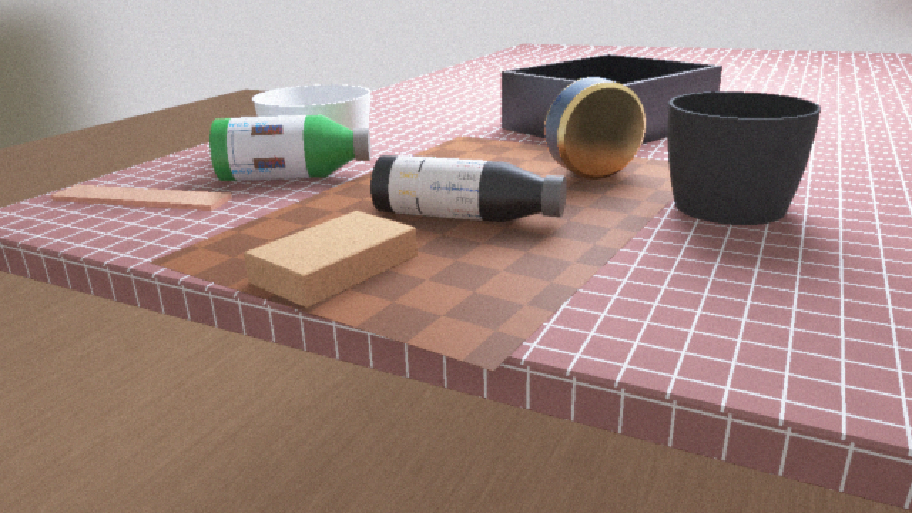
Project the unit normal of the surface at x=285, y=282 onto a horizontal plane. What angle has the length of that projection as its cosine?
0°
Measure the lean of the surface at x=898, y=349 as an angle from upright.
90°
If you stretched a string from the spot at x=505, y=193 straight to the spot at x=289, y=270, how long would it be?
17 cm
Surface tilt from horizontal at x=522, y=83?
89°
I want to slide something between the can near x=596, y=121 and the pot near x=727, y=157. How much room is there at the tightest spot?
5 cm
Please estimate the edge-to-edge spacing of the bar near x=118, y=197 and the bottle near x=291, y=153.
3 cm
